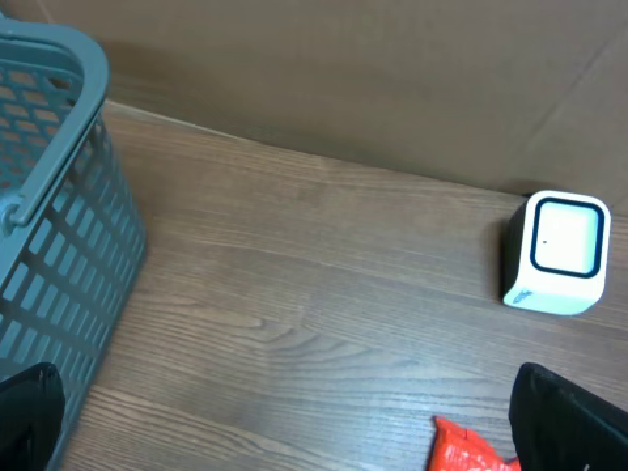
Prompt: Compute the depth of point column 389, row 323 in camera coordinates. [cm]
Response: around 52.0 cm

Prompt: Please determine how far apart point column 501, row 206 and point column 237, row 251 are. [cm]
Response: around 36.6 cm

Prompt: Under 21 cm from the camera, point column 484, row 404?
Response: no

